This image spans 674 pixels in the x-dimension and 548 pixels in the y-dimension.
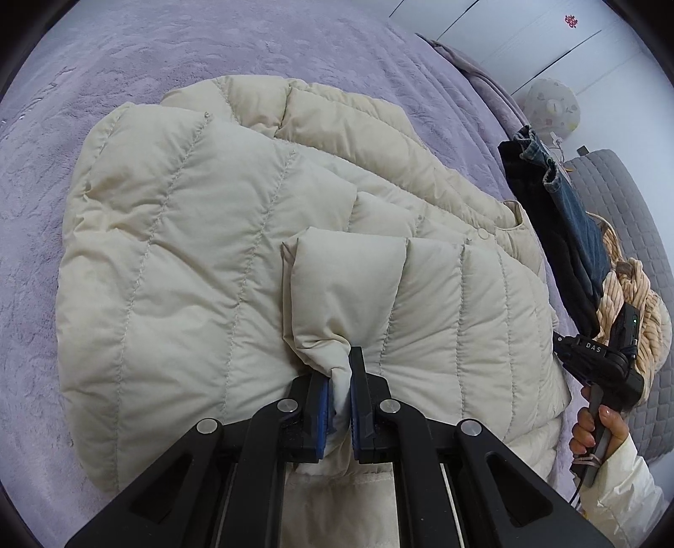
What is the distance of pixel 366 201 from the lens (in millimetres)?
118

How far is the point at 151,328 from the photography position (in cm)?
6.3

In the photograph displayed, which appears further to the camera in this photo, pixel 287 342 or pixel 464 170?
pixel 464 170

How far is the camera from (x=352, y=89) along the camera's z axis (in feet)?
0.659

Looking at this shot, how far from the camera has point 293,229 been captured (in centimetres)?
9.5

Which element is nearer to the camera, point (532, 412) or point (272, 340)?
point (272, 340)

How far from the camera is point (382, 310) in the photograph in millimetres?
100

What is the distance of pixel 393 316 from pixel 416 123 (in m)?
0.235

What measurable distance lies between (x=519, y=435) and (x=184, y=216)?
0.209 meters

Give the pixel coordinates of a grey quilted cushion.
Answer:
(623, 202)

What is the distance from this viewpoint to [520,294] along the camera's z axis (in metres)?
0.137

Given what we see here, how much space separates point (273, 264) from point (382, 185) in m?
0.076

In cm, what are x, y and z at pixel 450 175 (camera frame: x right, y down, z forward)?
(8.4, -8.5, 17.0)

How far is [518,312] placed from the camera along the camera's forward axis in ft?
0.432

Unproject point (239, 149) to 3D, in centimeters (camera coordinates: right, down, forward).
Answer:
(-3.7, -5.2, 8.3)

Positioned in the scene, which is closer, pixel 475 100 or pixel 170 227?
pixel 170 227

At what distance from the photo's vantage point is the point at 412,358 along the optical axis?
105 mm

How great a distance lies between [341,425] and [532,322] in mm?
140
